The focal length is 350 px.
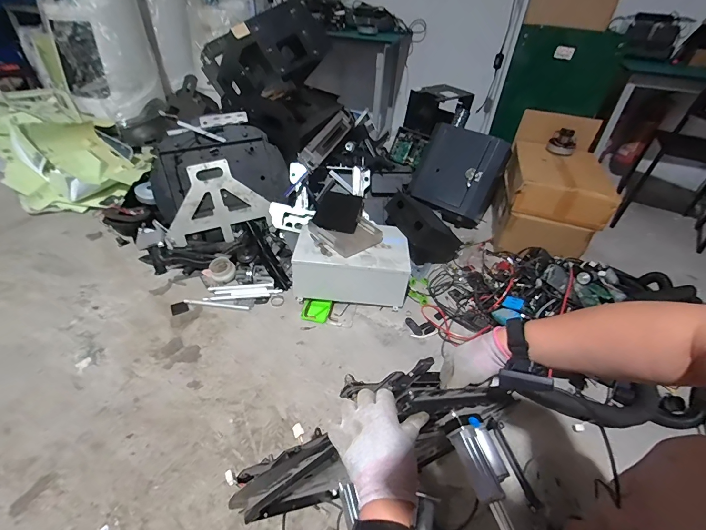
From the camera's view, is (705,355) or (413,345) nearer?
(705,355)

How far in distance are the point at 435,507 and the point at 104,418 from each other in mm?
927

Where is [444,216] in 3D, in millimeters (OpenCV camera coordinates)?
(476, -255, 1803)

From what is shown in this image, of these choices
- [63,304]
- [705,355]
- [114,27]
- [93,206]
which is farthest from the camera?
[114,27]

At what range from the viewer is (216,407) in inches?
40.74

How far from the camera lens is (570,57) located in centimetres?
162.4

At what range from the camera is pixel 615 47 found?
5.295 ft

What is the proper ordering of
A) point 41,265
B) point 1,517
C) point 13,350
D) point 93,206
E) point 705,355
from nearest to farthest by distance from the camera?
1. point 705,355
2. point 1,517
3. point 13,350
4. point 41,265
5. point 93,206

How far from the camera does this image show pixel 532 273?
4.512 ft

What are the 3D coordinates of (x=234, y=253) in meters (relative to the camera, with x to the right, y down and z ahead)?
(-0.496, -0.047, 1.440)

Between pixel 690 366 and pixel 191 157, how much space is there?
1599 mm

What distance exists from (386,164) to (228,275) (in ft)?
2.800

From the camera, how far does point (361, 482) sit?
1.327 ft

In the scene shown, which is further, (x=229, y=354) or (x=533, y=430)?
(x=229, y=354)

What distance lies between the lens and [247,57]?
4.528 feet

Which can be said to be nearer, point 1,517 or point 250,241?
point 1,517

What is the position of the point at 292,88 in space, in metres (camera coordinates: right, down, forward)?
(-0.317, -0.929, 1.817)

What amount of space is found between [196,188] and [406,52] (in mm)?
1693

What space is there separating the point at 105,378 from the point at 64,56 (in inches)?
80.90

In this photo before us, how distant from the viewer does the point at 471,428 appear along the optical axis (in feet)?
1.826

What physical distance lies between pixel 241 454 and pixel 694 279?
7.028 ft

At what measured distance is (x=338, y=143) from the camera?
1.577 meters

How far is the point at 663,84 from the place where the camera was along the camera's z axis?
179.3cm
